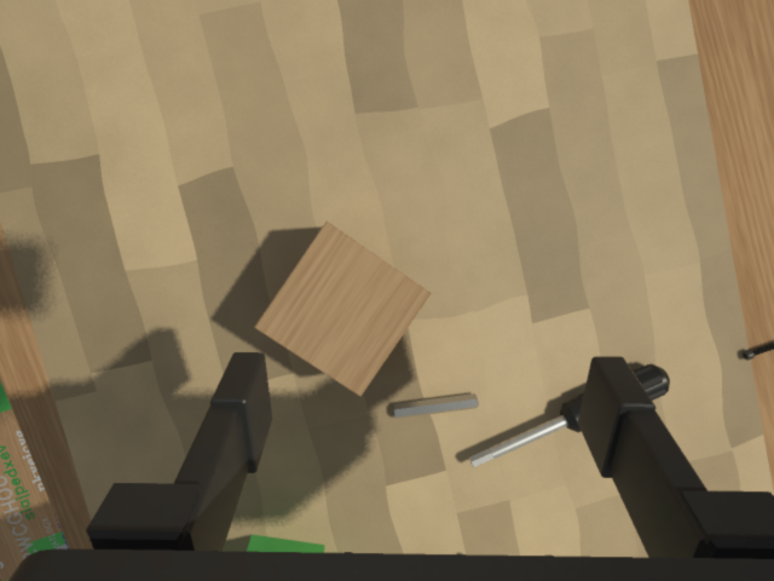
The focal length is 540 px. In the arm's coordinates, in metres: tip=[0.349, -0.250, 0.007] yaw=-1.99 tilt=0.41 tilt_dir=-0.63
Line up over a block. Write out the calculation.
Block: pixel (342, 309)
Where the gripper would land: (396, 339)
Error right in the image ≈ -0.024 m
Error up in the image ≈ 0.018 m
Image right, in the arm's axes = (cos(yaw), sin(yaw)) = (cos(-1.99), sin(-1.99)) = (-0.407, -0.913)
Image up, in the arm's axes = (-sin(yaw), cos(yaw)) = (0.913, -0.407)
Move = error right × image right + error up × image up = -0.024 × (-0.407, -0.913) + 0.018 × (0.913, -0.407) = (0.026, 0.015) m
Goal = tip + move = (0.349, -0.250) + (0.026, 0.015) = (0.375, -0.235) m
Length of the move = √(0.026² + 0.015²) = 0.030 m
Already lined up (within 0.02 m)? 0.030 ≥ 0.02, so no
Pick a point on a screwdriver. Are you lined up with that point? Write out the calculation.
Screwdriver: pixel (570, 415)
Where the gripper would land: (396, 339)
Error right in the image ≈ 0.074 m
Error up in the image ≈ -0.032 m
Image right, in the arm's axes = (cos(yaw), sin(yaw)) = (cos(-1.99), sin(-1.99)) = (-0.407, -0.913)
Image up, in the arm's axes = (-sin(yaw), cos(yaw)) = (0.913, -0.407)
Move = error right × image right + error up × image up = 0.074 × (-0.407, -0.913) + (-0.032) × (0.913, -0.407) = (-0.059, -0.055) m
Goal = tip + move = (0.349, -0.250) + (-0.059, -0.055) = (0.290, -0.305) m
Length of the move = √((-0.059)² + (-0.055)²) = 0.081 m
Lined up (within 0.02 m)? 0.081 ≥ 0.02, so no
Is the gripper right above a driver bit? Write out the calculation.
Driver bit: pixel (434, 406)
Where the gripper would land: (396, 339)
Error right in the image ≈ 0.016 m
Error up in the image ≈ -0.029 m
Image right, in the arm's axes = (cos(yaw), sin(yaw)) = (cos(-1.99), sin(-1.99)) = (-0.407, -0.913)
Image up, in the arm's axes = (-sin(yaw), cos(yaw)) = (0.913, -0.407)
Move = error right × image right + error up × image up = 0.016 × (-0.407, -0.913) + (-0.029) × (0.913, -0.407) = (-0.033, -0.003) m
Goal = tip + move = (0.349, -0.250) + (-0.033, -0.003) = (0.316, -0.253) m
Length of the move = √((-0.033)² + (-0.003)²) = 0.033 m
Lined up (within 0.02 m)? 0.033 ≥ 0.02, so no
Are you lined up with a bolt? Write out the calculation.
Bolt: pixel (756, 351)
Where the gripper would land: (396, 339)
Error right in the image ≈ 0.167 m
Error up in the image ≈ -0.006 m
Image right, in the arm's axes = (cos(yaw), sin(yaw)) = (cos(-1.99), sin(-1.99)) = (-0.407, -0.913)
Image up, in the arm's axes = (-sin(yaw), cos(yaw)) = (0.913, -0.407)
Move = error right × image right + error up × image up = 0.167 × (-0.407, -0.913) + (-0.006) × (0.913, -0.407) = (-0.073, -0.150) m
Goal = tip + move = (0.349, -0.250) + (-0.073, -0.150) = (0.276, -0.400) m
Length of the move = √((-0.073)² + (-0.150)²) = 0.167 m
Lined up (within 0.02 m)? 0.167 ≥ 0.02, so no
